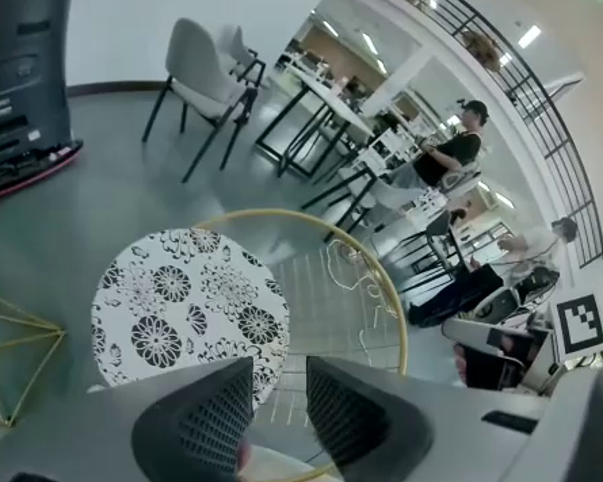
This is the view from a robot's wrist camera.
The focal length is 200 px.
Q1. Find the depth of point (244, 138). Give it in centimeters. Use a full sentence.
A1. The range from the camera to point (244, 138) is 165.2 centimeters.

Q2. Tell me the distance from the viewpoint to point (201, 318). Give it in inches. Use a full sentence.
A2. The depth of point (201, 318) is 14.1 inches.

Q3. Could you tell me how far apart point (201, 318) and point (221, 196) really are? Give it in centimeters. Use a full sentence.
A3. Measured in 3D, the distance from point (201, 318) to point (221, 196) is 95.1 centimeters.

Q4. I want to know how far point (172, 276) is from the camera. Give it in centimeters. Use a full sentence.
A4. Point (172, 276) sits 35.9 centimeters from the camera.

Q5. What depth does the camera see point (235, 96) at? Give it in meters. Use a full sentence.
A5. Relative to the camera, point (235, 96) sits at a depth of 0.805 meters.

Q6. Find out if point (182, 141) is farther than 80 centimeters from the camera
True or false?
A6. True.

